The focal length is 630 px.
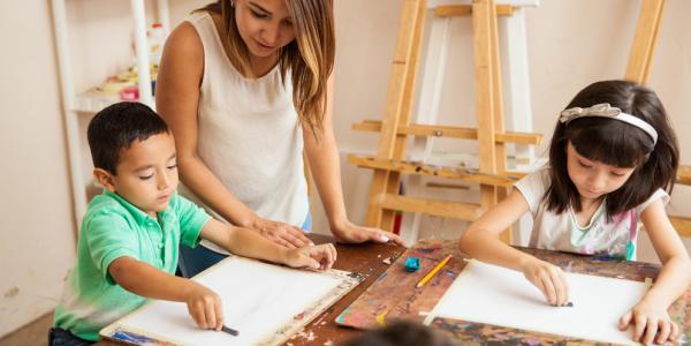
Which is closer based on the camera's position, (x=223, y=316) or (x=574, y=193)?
(x=223, y=316)

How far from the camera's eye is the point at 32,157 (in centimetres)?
244

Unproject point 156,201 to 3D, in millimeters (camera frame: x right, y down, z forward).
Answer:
(-346, 52, 1155)

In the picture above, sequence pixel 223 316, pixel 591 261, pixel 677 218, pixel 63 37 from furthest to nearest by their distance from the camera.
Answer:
pixel 63 37 > pixel 677 218 > pixel 591 261 > pixel 223 316

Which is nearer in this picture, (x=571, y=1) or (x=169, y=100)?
(x=169, y=100)

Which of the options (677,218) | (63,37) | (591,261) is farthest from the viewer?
(63,37)

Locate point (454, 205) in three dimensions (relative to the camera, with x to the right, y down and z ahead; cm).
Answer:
(40, 12, 232)

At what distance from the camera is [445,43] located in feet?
7.84

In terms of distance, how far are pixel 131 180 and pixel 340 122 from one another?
1670 mm

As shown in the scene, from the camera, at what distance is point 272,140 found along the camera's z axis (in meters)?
1.50

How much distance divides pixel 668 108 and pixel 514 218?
46.1 inches

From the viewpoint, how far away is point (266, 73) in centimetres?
146

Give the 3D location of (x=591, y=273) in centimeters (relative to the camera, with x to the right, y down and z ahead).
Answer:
(46, 19, 118)

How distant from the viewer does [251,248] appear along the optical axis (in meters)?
1.25

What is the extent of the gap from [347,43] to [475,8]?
0.62 metres

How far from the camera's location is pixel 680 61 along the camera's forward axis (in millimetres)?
2176

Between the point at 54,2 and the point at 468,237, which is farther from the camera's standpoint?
the point at 54,2

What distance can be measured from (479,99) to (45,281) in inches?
73.4

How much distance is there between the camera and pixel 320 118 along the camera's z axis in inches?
58.9

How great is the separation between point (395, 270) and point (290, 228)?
0.27 meters

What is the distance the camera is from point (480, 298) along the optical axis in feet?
3.48

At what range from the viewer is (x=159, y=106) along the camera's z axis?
55.1 inches

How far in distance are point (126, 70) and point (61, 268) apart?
0.88m
